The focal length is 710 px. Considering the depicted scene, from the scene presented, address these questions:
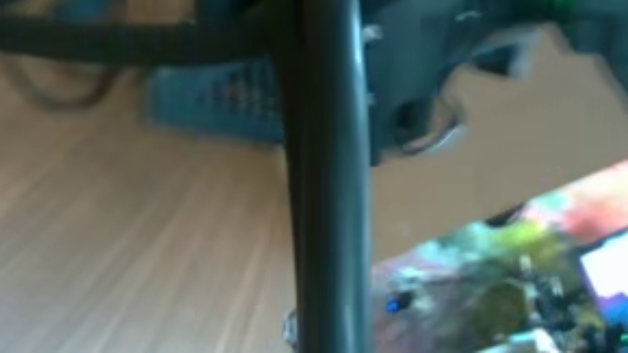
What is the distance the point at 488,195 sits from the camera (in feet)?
3.02

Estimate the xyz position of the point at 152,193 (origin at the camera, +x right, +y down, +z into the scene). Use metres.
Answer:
(-0.148, 0.015, 0.655)

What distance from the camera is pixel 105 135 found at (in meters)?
0.62

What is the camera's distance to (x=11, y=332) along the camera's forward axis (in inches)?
18.21

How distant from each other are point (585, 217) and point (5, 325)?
91.40 inches

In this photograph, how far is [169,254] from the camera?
2.118 ft

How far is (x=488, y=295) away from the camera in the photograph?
2599mm

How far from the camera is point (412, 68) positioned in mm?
222

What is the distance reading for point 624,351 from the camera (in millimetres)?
2260

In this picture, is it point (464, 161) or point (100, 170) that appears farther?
point (464, 161)

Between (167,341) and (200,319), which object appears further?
(200,319)

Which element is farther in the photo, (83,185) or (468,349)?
(468,349)

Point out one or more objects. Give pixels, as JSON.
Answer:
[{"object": "cable strand", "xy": [317, 122]}]

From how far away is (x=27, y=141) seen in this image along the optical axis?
1.757 feet

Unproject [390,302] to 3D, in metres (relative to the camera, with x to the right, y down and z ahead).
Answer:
(0.305, 0.489, 2.775)

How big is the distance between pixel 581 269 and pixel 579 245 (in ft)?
0.27

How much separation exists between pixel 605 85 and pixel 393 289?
2.01 m
